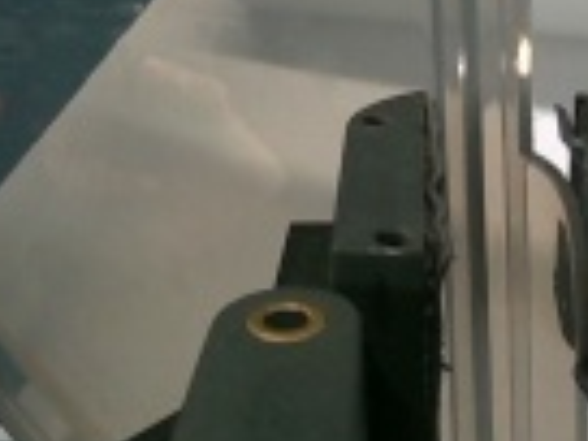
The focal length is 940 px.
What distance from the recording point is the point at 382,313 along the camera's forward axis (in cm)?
7.6

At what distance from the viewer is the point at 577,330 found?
96mm

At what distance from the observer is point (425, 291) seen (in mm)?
75

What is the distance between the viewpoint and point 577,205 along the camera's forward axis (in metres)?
0.10

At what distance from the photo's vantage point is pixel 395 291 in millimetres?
75

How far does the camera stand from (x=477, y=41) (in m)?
0.09

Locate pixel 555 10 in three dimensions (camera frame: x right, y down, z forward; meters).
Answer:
(0.071, -0.057, 0.245)

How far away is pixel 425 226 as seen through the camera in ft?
0.26

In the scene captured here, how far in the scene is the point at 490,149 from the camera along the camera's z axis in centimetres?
9.0

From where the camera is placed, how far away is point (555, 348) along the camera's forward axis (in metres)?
0.10
